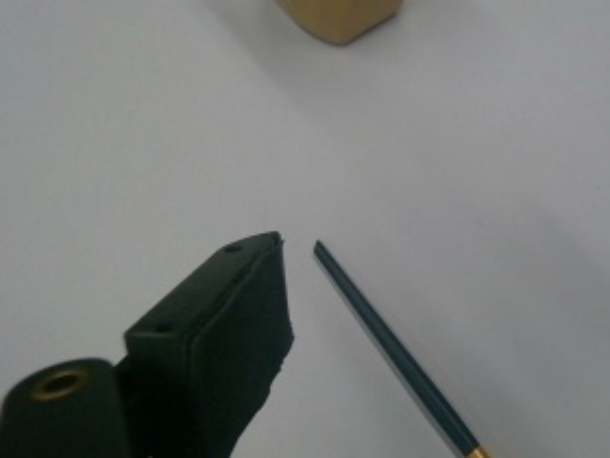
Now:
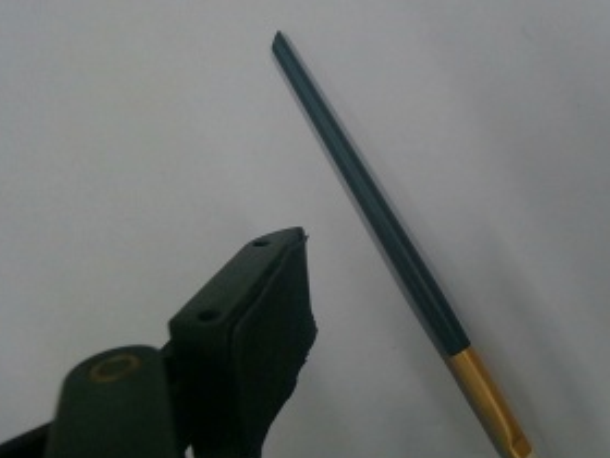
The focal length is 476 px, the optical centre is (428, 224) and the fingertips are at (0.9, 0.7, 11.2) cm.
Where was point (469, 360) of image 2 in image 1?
out of view
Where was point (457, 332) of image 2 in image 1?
[468, 435]
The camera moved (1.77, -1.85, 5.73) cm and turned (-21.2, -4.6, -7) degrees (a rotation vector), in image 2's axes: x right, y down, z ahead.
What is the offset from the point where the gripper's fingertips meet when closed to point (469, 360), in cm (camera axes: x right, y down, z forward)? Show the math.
Same point in image 1: out of view, so can't triangulate
Depth ≈ 13.8 cm
Right of the camera = (x - centre x) × depth / focal length = (469 - 428) × 13.8 / 476 = 1.2 cm
Down from the camera = (y - centre y) × depth / focal length = (360 - 224) × 13.8 / 476 = 3.9 cm
Offset = (right, down, depth) - fingertips = (1.2, 3.9, 13.8) - (0.9, 0.7, 11.2) = (0.3, 3.2, 2.6) cm
Between the fingers? no
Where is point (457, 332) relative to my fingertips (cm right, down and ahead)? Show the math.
Same point in image 1: (468, 435)
Lens distortion: small
Corrected for the turn = (468, 435) rotated by (21.2, 4.6, 7) degrees = (488, 253)
Disparity in y = 253 - 332 = -79 px
Pixels from centre = 253 - 224 = 29 px
Depth = (focal length × move down - pixels from centre × move ahead) / disparity = (476 × (-1.85) - 29 × 5.73) / (-79) = (-880.6 - 166.17) / (-79) = -1046.77 / (-79) = 13.3 cm
Right of the camera = (x - centre x) × depth / focal length = (457 - 428) × 13.3 / 476 = 0.8 cm
Down from the camera = (y - centre y) × depth / focal length = (332 - 224) × 13.3 / 476 = 3.0 cm
Offset = (right, down, depth) - fingertips = (0.8, 3.0, 13.3) - (0.9, 0.7, 11.2) = (-0.1, 2.3, 2.1) cm
Between the fingers? no
